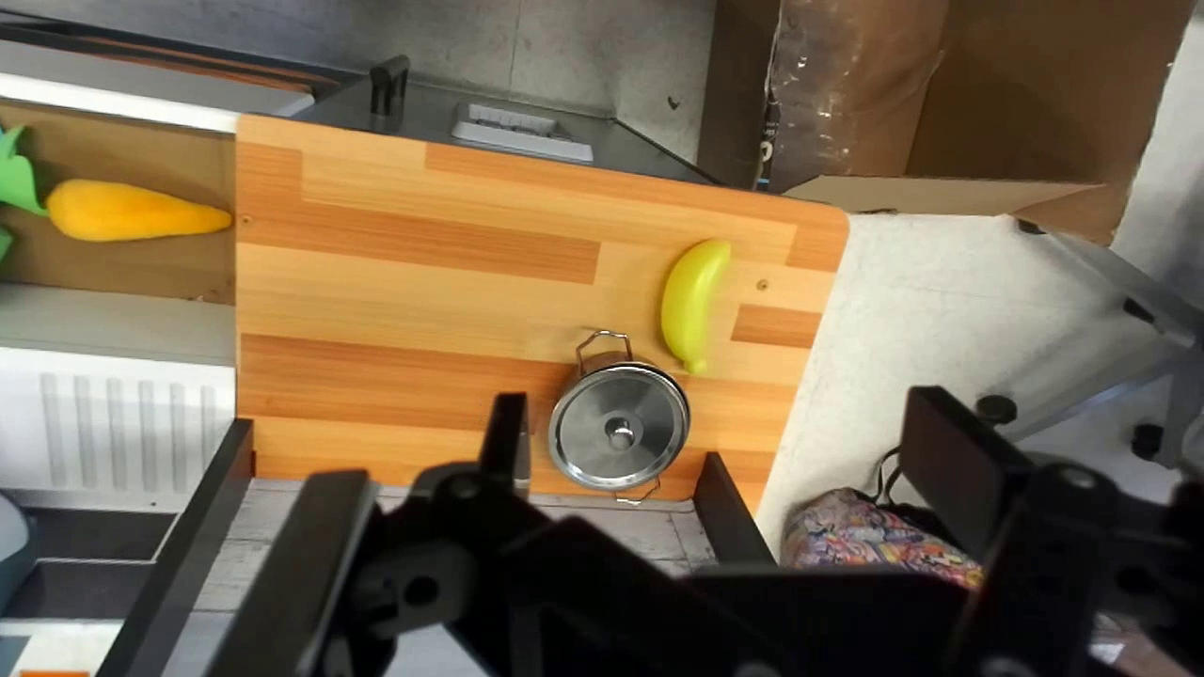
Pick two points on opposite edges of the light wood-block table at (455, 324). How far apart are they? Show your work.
True span ≈ 40.1 cm
Edge pixels: (235, 291), (801, 377)
Span in the image = sqrt((801 - 235)^2 + (377 - 291)^2) = 572 px
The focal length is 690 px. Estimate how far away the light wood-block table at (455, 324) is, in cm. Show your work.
Distance from the camera = focal length * true span / span in the image = 690 * 40.1 / 572 = 48.4 cm
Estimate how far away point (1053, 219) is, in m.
0.775
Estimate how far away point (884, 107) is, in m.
0.992
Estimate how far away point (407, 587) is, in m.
0.112
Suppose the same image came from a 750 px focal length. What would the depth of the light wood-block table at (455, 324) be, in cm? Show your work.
Distance from the camera = focal length * true span / span in the image = 750 * 40.1 / 572 = 52.6 cm
